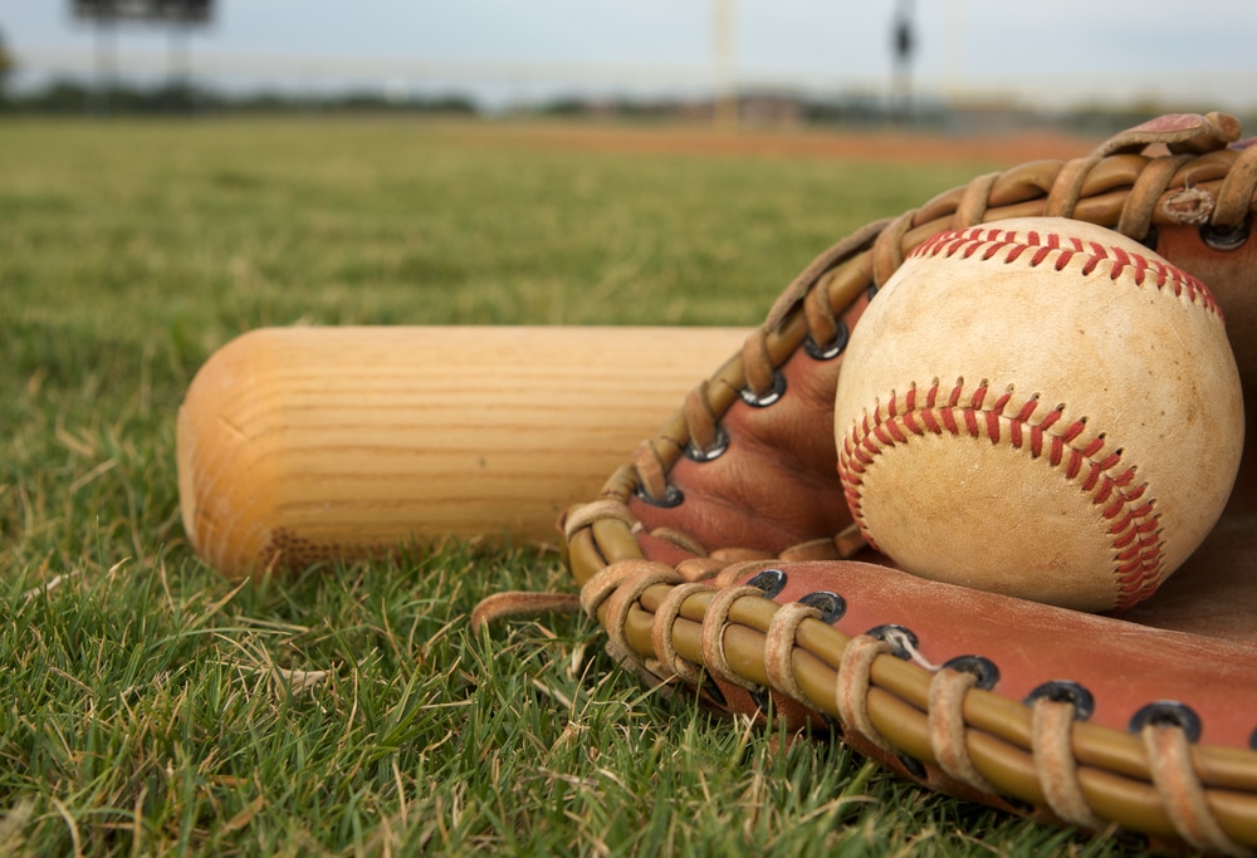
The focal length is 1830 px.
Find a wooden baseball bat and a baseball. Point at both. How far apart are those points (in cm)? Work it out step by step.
Wooden baseball bat: pixel (417, 432), depth: about 44.6 cm
Baseball: pixel (1038, 413), depth: about 35.3 cm
Difference in the image plane: about 13.1 cm
Depth difference = 44.6 - 35.3 = 9.3 cm
Straight-line distance = sqrt(difference in the image plane^2 + depth difference^2) = sqrt(13.1^2 + 9.3^2) = 16.1 cm
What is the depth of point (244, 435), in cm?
44.0
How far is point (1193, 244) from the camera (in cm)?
38.5
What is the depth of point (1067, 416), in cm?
35.3
